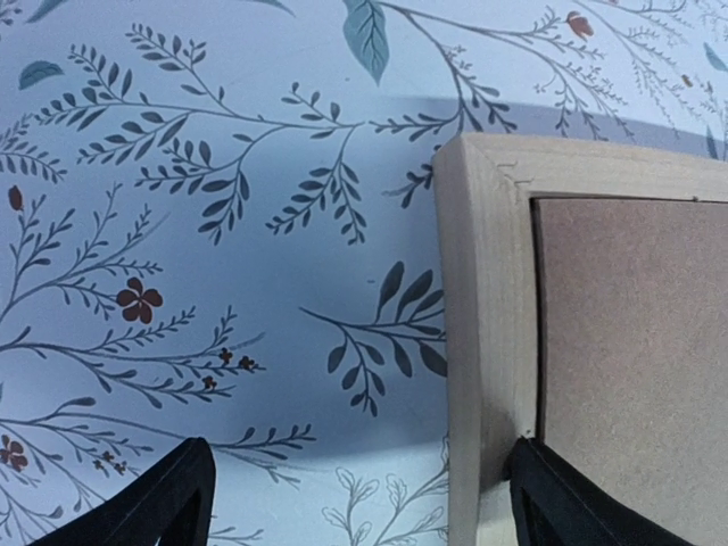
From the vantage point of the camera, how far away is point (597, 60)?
0.129 m

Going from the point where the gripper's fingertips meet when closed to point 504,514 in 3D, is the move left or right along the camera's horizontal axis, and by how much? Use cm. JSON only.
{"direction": "right", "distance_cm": 4.3}

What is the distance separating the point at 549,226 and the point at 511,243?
0.042 ft

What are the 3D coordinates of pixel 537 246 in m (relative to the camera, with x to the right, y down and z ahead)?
(0.046, -0.006, 0.094)

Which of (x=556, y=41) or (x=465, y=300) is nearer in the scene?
(x=465, y=300)

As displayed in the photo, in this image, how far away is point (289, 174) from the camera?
111mm

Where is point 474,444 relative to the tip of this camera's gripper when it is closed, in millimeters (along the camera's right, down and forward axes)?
(31, -3, 3)

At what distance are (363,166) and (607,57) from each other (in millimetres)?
127

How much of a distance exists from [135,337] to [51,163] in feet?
0.221

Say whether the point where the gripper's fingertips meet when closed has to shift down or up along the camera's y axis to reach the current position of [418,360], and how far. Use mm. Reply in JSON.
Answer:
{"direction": "up", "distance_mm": 23}

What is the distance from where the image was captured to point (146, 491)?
0.207ft

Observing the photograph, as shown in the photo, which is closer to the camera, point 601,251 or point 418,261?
point 601,251

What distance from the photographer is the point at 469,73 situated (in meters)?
0.120

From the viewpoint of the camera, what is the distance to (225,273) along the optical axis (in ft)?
0.356

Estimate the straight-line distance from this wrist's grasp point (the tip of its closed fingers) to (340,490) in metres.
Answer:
0.029

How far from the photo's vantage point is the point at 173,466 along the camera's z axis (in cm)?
7.4

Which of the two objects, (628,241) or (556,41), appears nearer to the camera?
(628,241)

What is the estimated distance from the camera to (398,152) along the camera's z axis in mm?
116

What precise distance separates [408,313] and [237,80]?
0.091 meters

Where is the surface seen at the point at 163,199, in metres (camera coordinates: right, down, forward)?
(-0.060, -0.021, 0.106)

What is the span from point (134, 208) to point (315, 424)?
0.285 feet

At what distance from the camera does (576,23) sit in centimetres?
12.8

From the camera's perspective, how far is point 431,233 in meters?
0.117

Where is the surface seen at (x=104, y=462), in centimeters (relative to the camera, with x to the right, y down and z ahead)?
(-8.8, 6.7, 10.1)

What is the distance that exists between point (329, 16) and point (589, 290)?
120mm
